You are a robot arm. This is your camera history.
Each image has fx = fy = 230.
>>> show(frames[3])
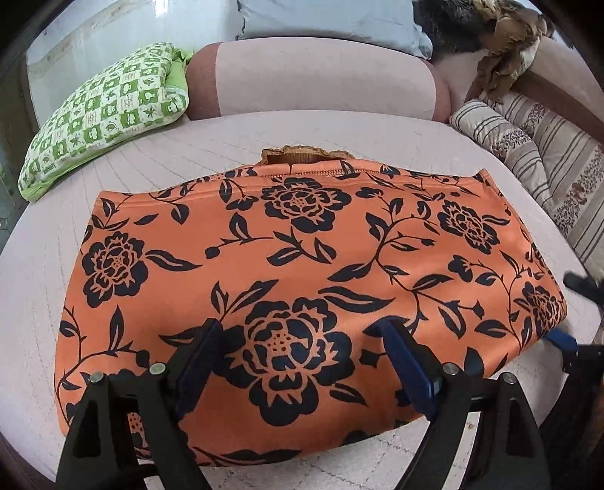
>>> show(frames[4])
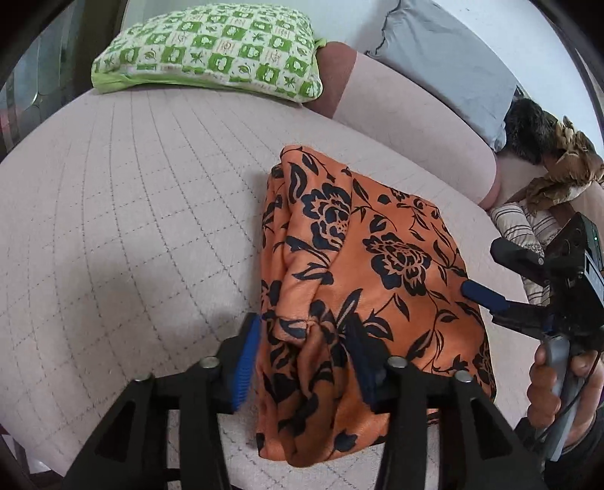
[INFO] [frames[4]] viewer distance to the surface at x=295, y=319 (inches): 4.8
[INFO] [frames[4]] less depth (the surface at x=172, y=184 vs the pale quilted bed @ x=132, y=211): pale quilted bed @ x=132, y=211
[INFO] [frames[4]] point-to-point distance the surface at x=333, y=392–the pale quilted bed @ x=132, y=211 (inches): 7.8
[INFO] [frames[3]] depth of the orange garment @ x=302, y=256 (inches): 6.2
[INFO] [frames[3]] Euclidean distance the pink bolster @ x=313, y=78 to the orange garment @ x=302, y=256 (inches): 20.5
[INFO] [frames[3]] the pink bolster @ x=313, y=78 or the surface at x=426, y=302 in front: surface at x=426, y=302
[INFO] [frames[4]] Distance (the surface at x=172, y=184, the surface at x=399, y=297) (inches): 8.6
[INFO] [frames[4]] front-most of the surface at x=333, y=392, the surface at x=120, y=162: surface at x=333, y=392
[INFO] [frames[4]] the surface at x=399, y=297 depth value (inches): 6.1
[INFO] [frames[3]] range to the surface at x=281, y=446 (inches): 3.2
